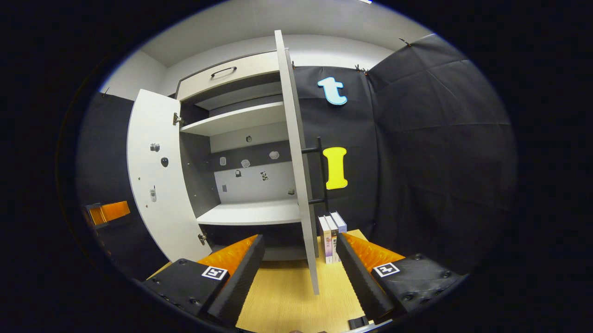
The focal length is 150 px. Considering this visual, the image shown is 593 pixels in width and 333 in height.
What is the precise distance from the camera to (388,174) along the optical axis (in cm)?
82.6

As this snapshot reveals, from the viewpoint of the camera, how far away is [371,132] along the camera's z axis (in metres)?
0.81

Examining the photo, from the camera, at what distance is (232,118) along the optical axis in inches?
20.20

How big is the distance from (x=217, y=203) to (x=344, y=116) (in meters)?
0.91

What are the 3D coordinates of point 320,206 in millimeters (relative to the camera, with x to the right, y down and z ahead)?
(133, 242, 837)

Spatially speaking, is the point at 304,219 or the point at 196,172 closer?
the point at 304,219

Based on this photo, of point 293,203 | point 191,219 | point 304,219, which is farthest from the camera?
point 293,203

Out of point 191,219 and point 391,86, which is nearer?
point 191,219

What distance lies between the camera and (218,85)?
447mm

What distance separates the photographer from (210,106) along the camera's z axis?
633 millimetres

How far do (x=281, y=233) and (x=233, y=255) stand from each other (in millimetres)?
654

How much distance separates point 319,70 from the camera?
2.469 ft

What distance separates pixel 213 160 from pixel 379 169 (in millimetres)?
992

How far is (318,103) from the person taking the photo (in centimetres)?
78.0

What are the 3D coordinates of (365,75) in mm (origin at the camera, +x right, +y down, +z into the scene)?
(508, -803, 804)

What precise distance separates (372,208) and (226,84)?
1.12 meters

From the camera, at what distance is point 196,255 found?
40.8 cm

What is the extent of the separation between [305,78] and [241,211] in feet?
2.98

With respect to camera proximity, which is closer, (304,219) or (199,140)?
(304,219)

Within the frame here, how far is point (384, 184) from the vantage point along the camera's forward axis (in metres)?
0.84

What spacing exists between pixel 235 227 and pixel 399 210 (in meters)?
1.06

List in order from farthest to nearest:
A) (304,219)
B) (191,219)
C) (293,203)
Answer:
(293,203) → (191,219) → (304,219)

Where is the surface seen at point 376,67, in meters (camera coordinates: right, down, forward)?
(0.611, -0.896, 0.755)
